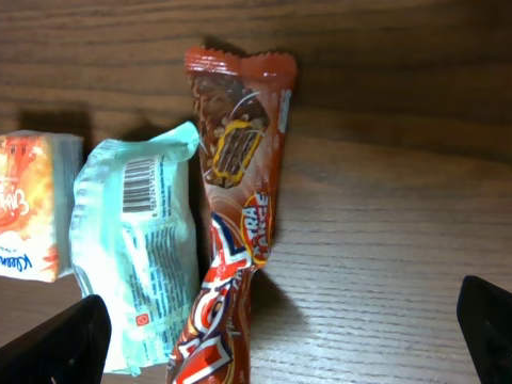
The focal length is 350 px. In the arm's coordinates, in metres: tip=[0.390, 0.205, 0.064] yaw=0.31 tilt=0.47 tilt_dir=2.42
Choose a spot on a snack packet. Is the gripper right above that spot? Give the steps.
Snack packet: pixel (241, 86)
Going straight down, the gripper lands at: (312, 258)
Gap right in the image ~ -0.028 m
Gap up in the image ~ 0.077 m
Image right, in the arm's axes = (cos(yaw), sin(yaw)) = (cos(0.31), sin(0.31)) = (0.952, 0.305)
Image up, in the arm's axes = (-sin(yaw), cos(yaw)) = (-0.305, 0.952)
Move = gap right * image right + gap up * image up = -0.028 * (0.952, 0.305) + 0.077 * (-0.305, 0.952) = (-0.050, 0.065) m
Target = tip + move = (0.390, 0.205) + (-0.050, 0.065) = (0.340, 0.270) m
Distance to move = sqrt((-0.050)**2 + 0.065**2) = 0.082 m
Lined up (within 0.02 m)? 0.082 >= 0.02, so no
